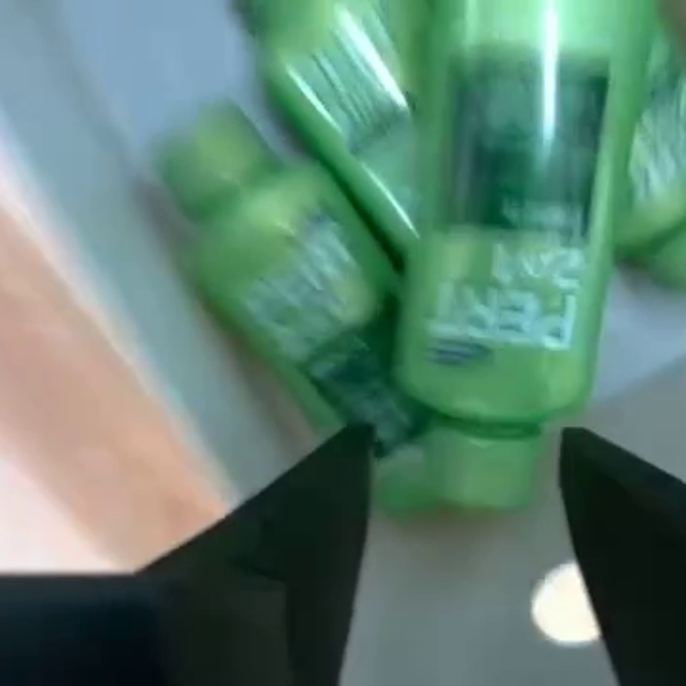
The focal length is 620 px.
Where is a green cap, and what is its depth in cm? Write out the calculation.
Position in the image: (214, 159)
Edges: (170, 190), (254, 127)
Size in pixels = √((254 - 170)² + (190 - 127)²) = 105 px
True size ≈ 2.0 cm
Distance = focal length · true size / size in pixels = 620 · 2.0 / 105 = 11.8 cm
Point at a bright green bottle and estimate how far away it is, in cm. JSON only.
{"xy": [334, 67], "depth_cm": 11.6}
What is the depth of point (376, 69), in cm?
11.6
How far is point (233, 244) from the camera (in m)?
0.116
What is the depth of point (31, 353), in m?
0.148
